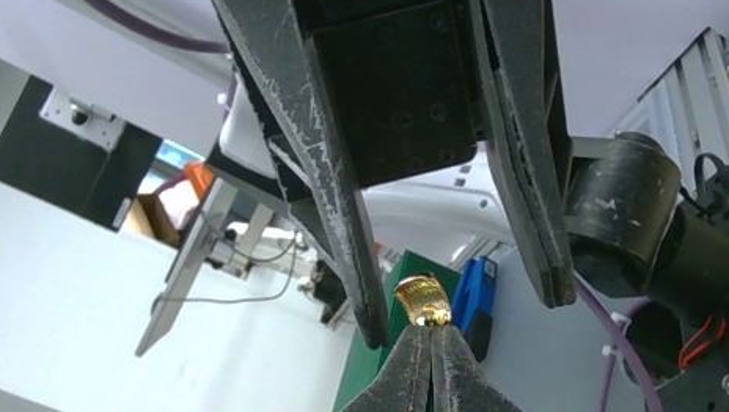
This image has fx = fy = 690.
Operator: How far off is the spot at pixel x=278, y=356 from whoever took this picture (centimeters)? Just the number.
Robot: 301.9
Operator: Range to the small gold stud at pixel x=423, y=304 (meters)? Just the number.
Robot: 0.142
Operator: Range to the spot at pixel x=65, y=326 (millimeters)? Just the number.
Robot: 2778
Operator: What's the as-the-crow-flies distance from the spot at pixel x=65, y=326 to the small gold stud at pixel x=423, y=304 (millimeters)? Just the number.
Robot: 2925
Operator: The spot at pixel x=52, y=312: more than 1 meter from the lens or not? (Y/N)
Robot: Y
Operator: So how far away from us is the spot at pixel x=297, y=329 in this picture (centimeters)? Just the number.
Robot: 312.4
